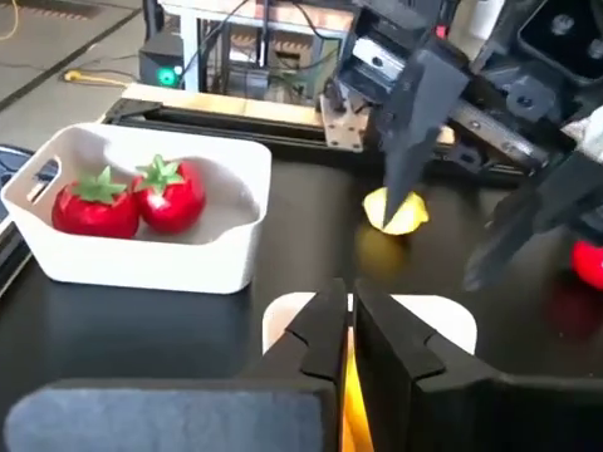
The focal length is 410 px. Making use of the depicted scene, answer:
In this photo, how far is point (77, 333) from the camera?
1.021 ft

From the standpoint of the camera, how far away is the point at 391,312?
8.2 cm

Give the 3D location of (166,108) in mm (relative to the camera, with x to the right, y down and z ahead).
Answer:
(-196, -171, 599)

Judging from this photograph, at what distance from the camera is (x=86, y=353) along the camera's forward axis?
0.981 ft

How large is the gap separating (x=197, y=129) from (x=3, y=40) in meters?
3.48

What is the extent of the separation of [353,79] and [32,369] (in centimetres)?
28.7

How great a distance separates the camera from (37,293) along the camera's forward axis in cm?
33.4

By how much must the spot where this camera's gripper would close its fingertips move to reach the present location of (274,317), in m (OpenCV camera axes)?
(-0.030, 0.036, 0.141)

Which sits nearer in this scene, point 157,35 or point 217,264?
point 217,264

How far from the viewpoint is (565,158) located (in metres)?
0.18

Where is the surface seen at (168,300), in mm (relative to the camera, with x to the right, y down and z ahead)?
(-111, 63, 346)

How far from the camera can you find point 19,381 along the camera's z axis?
0.909 ft

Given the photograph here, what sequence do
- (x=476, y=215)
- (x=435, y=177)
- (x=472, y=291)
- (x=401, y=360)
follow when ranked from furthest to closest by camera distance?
(x=435, y=177) > (x=476, y=215) > (x=472, y=291) > (x=401, y=360)

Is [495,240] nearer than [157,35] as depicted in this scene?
Yes

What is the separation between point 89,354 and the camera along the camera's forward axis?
0.30 metres

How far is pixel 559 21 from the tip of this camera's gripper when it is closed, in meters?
0.15

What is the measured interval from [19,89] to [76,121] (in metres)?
0.56

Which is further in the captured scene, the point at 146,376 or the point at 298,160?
the point at 298,160

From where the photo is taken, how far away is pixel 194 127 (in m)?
0.58

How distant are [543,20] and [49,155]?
1.231 feet

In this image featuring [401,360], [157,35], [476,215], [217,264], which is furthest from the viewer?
[157,35]

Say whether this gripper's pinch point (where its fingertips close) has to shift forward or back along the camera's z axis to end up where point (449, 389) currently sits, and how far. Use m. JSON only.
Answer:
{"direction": "back", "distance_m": 0.058}

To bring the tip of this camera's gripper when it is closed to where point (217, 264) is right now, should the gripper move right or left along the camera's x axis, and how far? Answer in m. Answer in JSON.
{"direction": "left", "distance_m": 0.080}

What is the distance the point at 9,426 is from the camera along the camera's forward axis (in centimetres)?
3.6

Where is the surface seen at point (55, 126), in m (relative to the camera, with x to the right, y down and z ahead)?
(-1.352, -0.551, 2.278)

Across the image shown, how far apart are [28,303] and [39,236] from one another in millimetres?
59

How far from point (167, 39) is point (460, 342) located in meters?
2.25
